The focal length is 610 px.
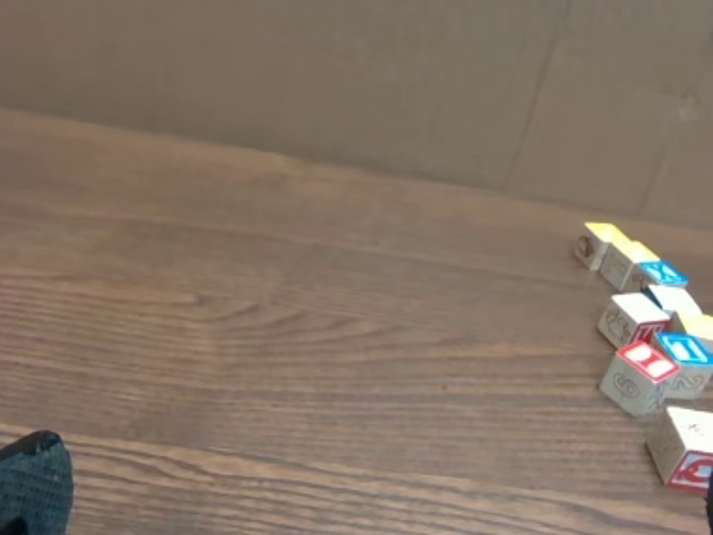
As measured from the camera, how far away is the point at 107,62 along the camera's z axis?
1.919 ft

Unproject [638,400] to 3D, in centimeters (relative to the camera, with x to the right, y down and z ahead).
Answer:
(17.0, 8.0, 36.1)

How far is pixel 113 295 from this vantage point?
381 mm

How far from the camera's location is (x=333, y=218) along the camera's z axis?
51.1 cm

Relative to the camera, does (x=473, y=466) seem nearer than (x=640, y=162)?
Yes

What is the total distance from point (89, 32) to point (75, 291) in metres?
0.31

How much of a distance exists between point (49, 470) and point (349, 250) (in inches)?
15.43

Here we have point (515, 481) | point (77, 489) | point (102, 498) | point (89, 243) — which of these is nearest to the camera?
point (77, 489)

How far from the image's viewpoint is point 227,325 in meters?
0.38

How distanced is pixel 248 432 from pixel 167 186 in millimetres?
271

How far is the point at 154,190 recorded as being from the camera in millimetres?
501

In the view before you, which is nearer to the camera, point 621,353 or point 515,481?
point 515,481

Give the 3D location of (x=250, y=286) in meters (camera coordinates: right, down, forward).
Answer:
(-0.070, 0.012, 0.412)

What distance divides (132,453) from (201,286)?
0.14 metres

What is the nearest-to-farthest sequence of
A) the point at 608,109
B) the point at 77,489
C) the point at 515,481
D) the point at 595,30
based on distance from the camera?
the point at 77,489, the point at 515,481, the point at 595,30, the point at 608,109

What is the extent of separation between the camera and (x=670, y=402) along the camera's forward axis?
38.1cm

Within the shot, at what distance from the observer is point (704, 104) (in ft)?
1.86

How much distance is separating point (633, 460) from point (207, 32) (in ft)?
1.62

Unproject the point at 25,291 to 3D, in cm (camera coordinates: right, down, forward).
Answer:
(-19.8, 1.4, 37.1)

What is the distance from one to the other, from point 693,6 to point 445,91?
0.759 feet

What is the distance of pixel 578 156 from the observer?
601 mm

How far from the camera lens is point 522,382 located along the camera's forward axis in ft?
1.23

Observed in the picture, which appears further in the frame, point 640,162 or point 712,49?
point 640,162
